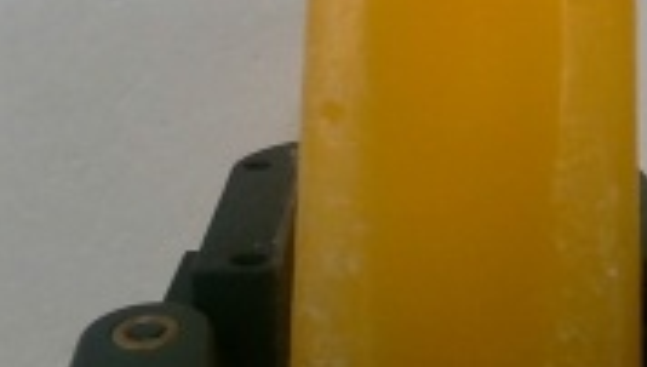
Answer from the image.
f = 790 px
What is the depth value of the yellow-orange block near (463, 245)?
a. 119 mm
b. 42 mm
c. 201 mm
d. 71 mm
d. 71 mm
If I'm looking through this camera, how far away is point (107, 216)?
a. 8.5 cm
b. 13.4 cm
b. 13.4 cm
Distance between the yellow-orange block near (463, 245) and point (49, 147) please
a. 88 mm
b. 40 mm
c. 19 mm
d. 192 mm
a. 88 mm
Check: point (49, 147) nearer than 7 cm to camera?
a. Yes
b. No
b. No
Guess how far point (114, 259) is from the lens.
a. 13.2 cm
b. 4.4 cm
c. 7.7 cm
a. 13.2 cm
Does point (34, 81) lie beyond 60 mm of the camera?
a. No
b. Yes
b. Yes
